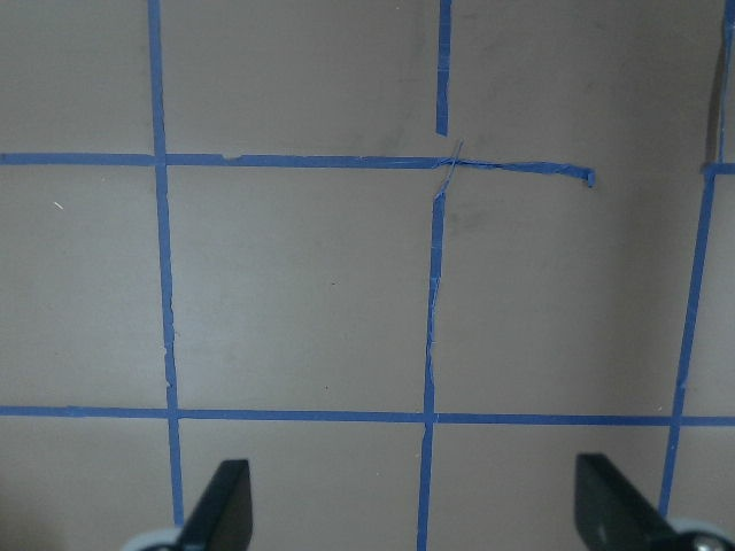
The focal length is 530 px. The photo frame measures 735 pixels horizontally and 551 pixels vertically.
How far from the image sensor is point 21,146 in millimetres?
458

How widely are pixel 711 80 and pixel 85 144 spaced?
0.536 metres

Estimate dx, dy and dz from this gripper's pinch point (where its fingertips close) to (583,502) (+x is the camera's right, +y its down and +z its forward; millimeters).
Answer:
(45, 2, -20)

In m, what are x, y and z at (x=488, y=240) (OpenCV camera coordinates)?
(0.107, -0.033, 0.475)

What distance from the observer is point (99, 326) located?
0.490 meters

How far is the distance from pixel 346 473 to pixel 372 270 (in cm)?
20.3

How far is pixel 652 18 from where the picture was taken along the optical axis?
17.25 inches

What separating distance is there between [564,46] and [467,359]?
11.16 inches

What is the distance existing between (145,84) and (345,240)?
21.3 centimetres

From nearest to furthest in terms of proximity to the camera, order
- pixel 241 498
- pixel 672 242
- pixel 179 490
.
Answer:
1. pixel 241 498
2. pixel 672 242
3. pixel 179 490

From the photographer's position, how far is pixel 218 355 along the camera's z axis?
496mm

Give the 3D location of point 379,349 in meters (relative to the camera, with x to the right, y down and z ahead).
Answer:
(0.010, 0.067, 0.495)

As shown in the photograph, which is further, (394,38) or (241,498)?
(394,38)

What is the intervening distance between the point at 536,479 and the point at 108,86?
530mm

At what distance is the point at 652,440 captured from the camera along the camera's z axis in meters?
0.513

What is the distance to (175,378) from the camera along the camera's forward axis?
1.640 feet

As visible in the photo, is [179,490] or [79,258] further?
[179,490]

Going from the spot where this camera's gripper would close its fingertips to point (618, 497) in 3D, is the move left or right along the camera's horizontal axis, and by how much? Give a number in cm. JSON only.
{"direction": "right", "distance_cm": 4.4}

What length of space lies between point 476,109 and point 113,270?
1.148 feet

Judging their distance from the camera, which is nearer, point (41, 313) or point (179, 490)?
point (41, 313)

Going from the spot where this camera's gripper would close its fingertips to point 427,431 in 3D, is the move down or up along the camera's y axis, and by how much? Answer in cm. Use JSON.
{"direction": "down", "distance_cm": 9.0}

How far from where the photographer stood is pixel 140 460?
516mm

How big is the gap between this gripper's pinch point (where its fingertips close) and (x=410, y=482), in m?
0.389

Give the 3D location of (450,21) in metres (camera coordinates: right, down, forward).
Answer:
(0.067, -0.212, 0.439)

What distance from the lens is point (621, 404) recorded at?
506 mm

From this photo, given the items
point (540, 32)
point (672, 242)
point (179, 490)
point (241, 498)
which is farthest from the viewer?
point (179, 490)

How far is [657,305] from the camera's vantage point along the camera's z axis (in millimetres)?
487
